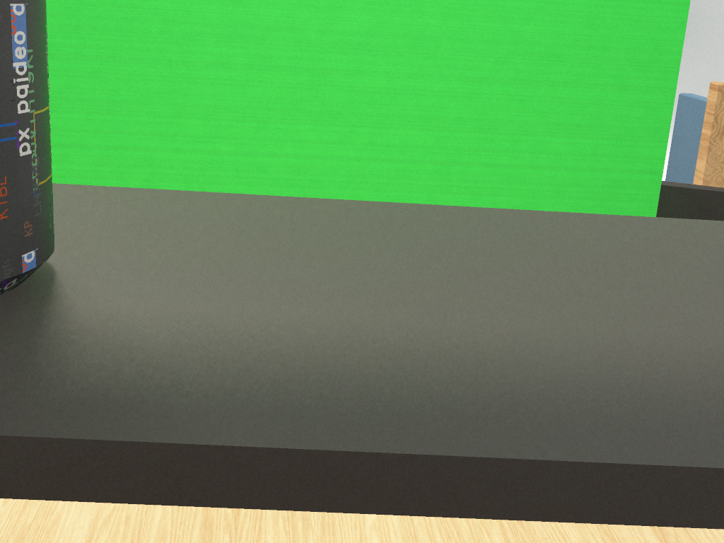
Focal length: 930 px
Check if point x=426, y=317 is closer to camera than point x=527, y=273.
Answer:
yes
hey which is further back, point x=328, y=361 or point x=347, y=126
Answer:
point x=347, y=126
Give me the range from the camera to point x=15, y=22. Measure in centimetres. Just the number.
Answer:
19.1
